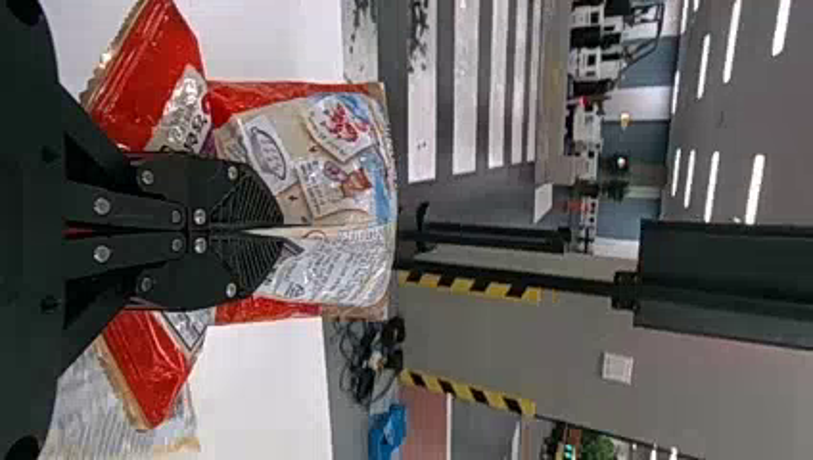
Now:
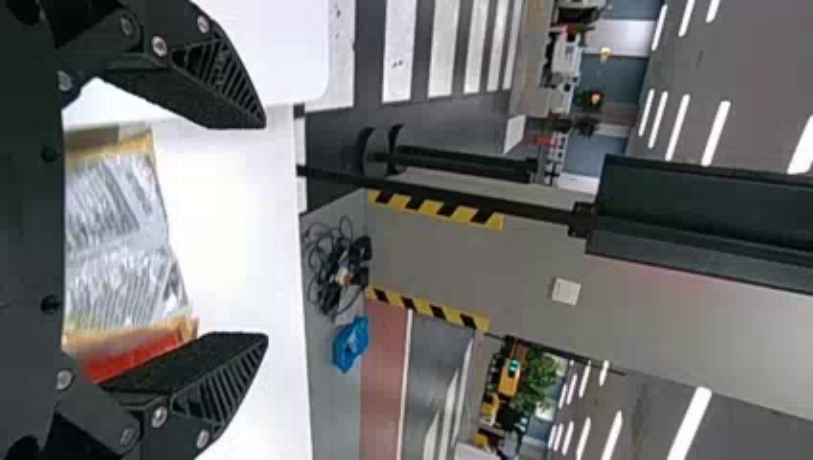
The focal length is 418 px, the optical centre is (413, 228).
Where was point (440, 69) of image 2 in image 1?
[463, 148]
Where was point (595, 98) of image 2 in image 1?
[621, 162]
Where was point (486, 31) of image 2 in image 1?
[504, 110]
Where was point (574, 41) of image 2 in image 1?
[592, 110]
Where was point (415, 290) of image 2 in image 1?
[452, 372]
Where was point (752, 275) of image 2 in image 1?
out of view
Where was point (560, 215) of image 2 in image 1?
[602, 287]
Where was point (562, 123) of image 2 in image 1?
[591, 189]
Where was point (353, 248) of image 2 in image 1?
[386, 329]
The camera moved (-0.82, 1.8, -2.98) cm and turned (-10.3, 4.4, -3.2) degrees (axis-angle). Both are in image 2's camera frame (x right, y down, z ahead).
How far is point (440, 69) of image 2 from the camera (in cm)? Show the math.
Same point in image 1: (463, 148)
Lens distortion: small
Corrected for the turn = (463, 148) rotated by (10.3, -4.4, 3.2) degrees = (439, 69)
Shift in x = 439 − 440 = -1 px, too small to triangulate
Depth ≈ 313.6 cm
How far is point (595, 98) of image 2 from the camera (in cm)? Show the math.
Same point in image 1: (621, 162)
Lens distortion: small
Corrected for the turn = (621, 162) rotated by (10.3, -4.4, 3.2) degrees = (596, 97)
Shift in x = 596 − 595 = 1 px, too small to triangulate
Depth ≈ 1188.7 cm
